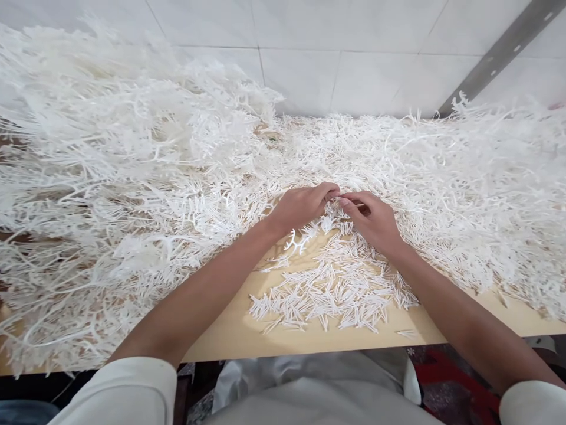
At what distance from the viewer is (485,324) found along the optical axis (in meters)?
0.196

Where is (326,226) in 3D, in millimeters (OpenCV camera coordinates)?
(71, 30, 293)

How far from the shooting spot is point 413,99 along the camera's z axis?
403 millimetres

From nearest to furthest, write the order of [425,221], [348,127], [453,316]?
1. [453,316]
2. [425,221]
3. [348,127]

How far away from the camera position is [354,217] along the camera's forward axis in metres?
0.275

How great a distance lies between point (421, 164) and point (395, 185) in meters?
0.060

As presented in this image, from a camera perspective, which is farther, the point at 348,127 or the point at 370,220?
the point at 348,127

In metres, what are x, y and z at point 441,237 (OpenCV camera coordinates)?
(0.276, 0.056, 0.290)

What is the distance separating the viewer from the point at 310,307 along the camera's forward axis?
273 mm

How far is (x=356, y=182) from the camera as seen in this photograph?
1.140 ft

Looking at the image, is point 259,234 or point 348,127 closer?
point 259,234

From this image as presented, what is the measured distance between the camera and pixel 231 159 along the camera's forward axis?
280mm

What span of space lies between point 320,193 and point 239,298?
0.793ft

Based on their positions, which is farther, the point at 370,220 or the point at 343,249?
the point at 343,249

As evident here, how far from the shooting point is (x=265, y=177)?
1.216 feet

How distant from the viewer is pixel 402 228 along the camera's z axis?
31.0cm

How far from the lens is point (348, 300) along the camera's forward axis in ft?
0.886

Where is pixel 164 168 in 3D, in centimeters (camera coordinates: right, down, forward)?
(-15.6, -7.9, 27.5)

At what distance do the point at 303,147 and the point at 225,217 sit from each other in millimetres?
245

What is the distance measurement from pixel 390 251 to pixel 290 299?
0.176 m

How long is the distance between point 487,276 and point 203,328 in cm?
43.7

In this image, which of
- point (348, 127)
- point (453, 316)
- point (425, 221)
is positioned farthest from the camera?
point (348, 127)

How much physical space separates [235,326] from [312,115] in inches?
22.78
